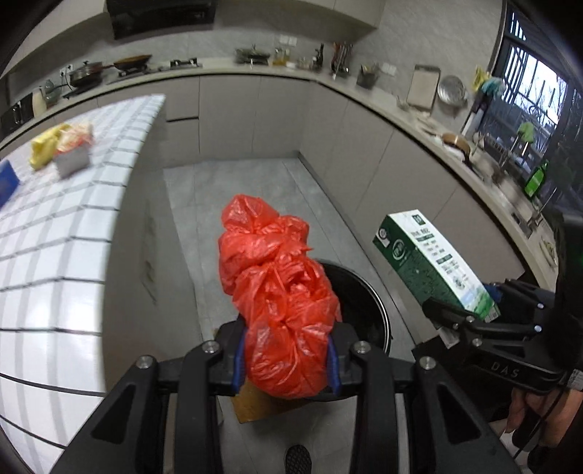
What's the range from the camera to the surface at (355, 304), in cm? 40.8 centimeters
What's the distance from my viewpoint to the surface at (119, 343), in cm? 11.9 centimeters
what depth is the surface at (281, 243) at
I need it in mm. 112 millimeters
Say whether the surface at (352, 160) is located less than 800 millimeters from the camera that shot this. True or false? False
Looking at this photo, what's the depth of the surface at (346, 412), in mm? 753 millimeters
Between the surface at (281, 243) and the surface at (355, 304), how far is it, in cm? 34.6 centimeters
